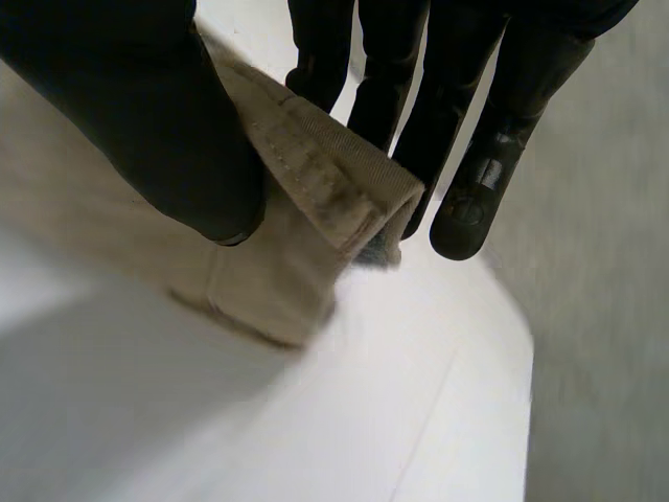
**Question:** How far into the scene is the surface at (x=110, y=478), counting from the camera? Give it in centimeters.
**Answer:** 15.7cm.

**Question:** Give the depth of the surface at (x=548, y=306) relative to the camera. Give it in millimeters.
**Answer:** Somewhere near 614mm.

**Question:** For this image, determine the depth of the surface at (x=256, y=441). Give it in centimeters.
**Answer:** Depth: 20.8cm.

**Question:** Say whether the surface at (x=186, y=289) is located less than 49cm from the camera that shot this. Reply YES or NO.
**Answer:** YES.

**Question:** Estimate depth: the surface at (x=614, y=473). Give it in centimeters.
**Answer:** Somewhere near 63.8cm.

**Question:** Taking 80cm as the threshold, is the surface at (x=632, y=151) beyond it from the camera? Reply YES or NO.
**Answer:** NO.

